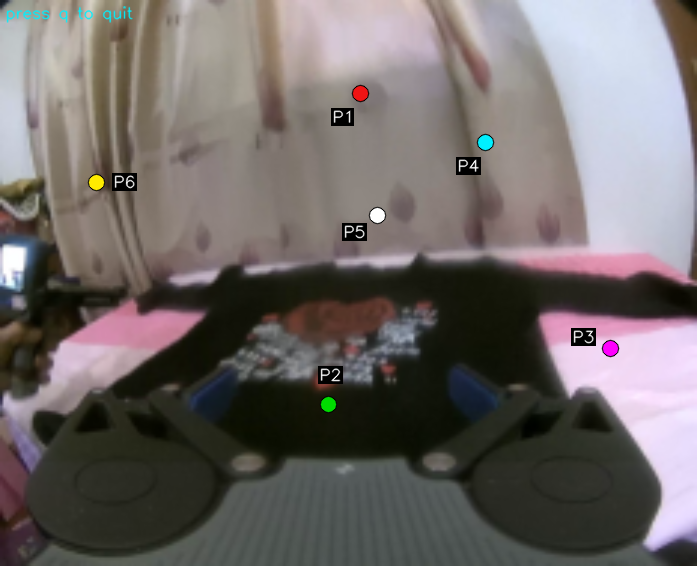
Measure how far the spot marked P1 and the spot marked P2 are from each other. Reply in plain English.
The vector from the spot marked P1 to the spot marked P2 has a length of 57.4 centimeters.

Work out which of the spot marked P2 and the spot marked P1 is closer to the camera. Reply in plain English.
Between the spot marked P1 and the spot marked P2, the nearer to the camera turns out to be the spot marked P2.

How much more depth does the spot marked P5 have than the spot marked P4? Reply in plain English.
Behind the spot marked P4, at a greater camera distance, sits the spot marked P5, by 15.0 centimeters.

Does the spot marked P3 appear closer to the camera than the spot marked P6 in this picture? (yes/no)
Yes.

